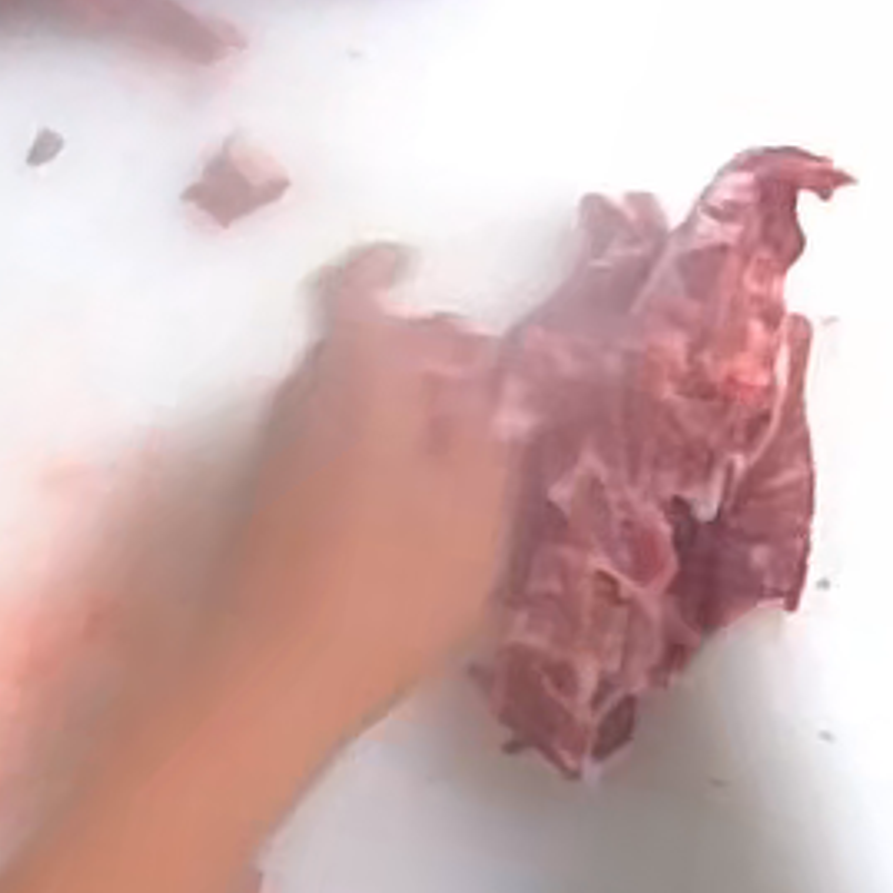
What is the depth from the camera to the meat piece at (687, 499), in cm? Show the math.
Edge pixels: (648, 196), (584, 775)
True size across the line of sight ≈ 17.9 cm
Size in pixels = √((648 − 584)² + (775 − 196)²) = 583 px
Focal length ≈ 1850 px
Distance = focal length × true size ÷ size in pixels = 1850 × 17.9 ÷ 583 = 56.8 cm
